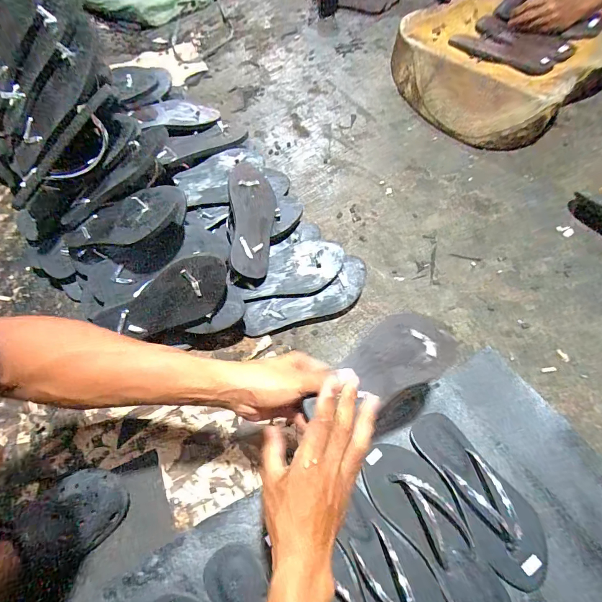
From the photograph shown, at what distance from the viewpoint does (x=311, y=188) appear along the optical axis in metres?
0.842

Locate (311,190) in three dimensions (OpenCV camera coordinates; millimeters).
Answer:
(19, -249, 839)

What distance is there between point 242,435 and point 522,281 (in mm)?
592

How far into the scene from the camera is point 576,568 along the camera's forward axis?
0.485m

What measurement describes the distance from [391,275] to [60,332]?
57.3cm

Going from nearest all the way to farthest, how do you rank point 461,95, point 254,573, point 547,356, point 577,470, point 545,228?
1. point 254,573
2. point 577,470
3. point 547,356
4. point 545,228
5. point 461,95

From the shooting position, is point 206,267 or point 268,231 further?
point 268,231

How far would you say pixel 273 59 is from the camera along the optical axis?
1082 mm

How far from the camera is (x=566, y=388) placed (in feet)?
2.011

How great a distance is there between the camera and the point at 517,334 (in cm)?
66.6

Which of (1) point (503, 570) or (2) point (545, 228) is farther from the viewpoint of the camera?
(2) point (545, 228)

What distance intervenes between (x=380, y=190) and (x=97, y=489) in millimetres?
781

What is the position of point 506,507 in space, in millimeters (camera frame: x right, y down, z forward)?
(274, 281, 494)

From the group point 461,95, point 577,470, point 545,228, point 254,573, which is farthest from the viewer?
point 461,95

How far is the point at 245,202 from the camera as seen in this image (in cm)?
66.6

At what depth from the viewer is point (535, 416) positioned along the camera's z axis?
23.34 inches

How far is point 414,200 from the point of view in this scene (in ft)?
2.693

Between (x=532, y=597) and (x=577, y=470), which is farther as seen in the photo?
(x=577, y=470)

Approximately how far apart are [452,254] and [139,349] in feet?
2.054

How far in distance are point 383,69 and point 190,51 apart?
1.839ft

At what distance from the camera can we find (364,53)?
42.83 inches

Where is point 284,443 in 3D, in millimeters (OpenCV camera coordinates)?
(-20, 154, 378)

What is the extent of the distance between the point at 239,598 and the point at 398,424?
1.077 ft
